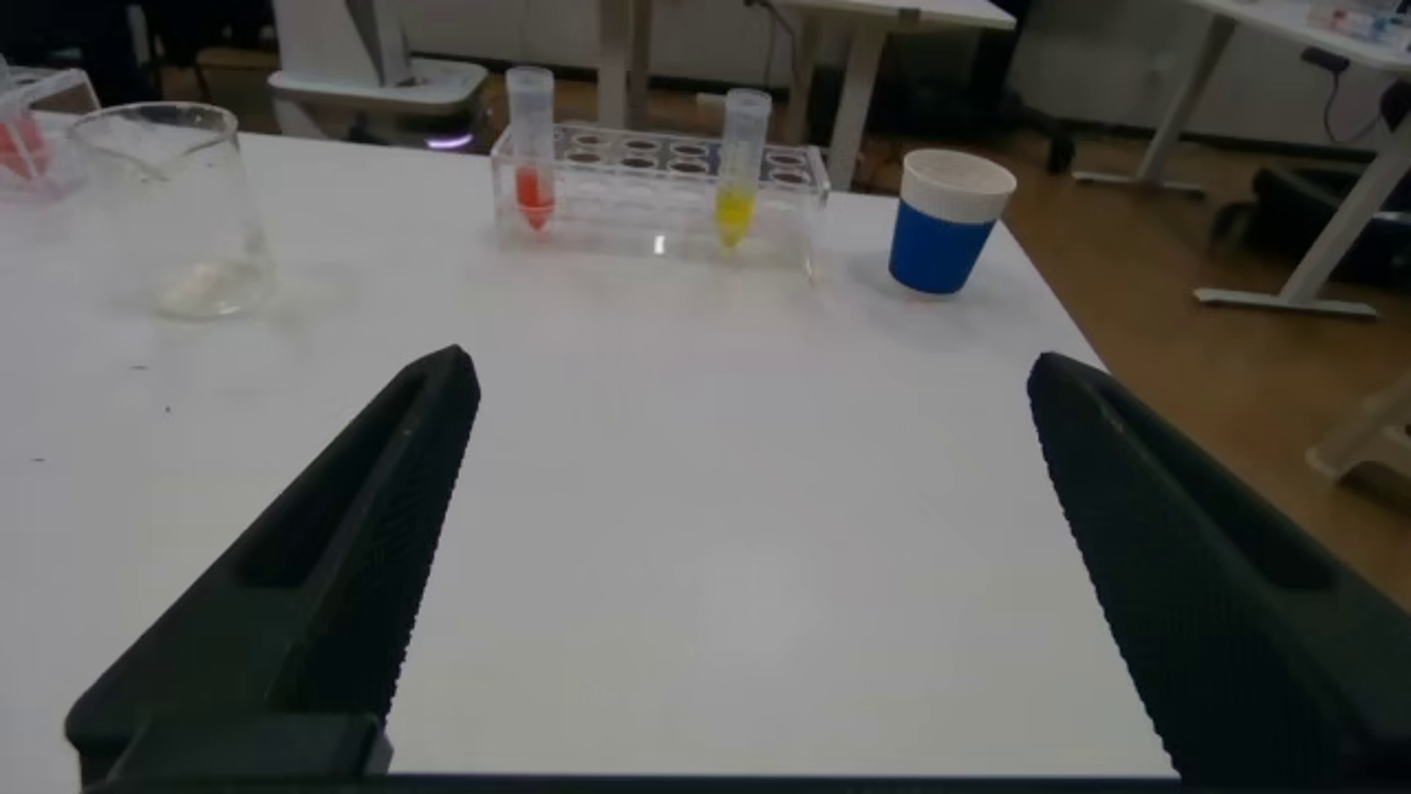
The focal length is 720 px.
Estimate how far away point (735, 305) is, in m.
0.513
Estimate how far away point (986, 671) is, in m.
0.306
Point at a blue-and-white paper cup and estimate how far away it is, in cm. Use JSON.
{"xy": [953, 223], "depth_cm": 49.8}
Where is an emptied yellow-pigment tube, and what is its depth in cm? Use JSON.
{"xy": [746, 102], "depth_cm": 48.8}
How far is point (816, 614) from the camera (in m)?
0.320
